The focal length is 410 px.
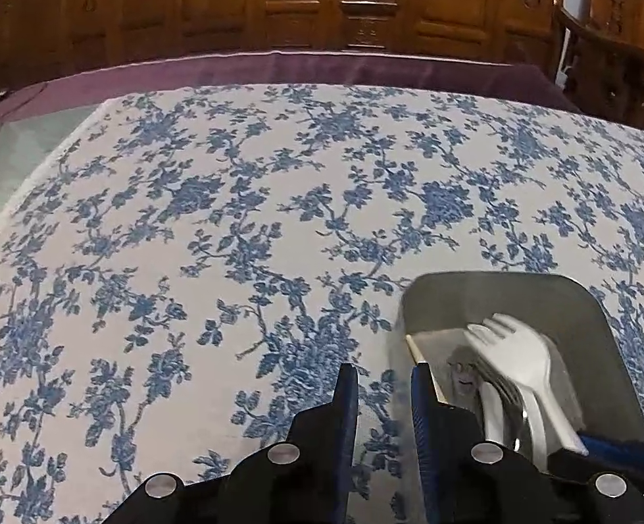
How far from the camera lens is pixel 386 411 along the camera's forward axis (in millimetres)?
215

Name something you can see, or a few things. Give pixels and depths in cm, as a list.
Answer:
- tablecloth [189, 236]: 31.9 cm
- tray [597, 328]: 19.3 cm

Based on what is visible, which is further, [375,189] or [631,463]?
[375,189]

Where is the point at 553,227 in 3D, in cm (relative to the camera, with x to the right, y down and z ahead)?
(21.0, -3.3, 32.6)

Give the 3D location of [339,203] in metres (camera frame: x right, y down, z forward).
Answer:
(0.014, -0.051, 0.347)

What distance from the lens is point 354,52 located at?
1037mm

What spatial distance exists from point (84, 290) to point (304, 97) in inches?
14.79

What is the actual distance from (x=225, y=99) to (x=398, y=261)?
36.9 cm

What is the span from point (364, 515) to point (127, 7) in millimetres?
1426

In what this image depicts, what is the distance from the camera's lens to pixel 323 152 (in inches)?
15.99

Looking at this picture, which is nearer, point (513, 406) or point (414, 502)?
point (513, 406)

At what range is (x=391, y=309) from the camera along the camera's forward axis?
26.6 cm

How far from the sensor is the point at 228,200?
0.354 meters

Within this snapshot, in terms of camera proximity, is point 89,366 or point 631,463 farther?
point 89,366

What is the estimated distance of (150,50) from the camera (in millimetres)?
1081

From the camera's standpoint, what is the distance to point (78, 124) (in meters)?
0.504

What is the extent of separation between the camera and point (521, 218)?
13.17 inches

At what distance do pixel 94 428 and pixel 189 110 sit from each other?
418mm
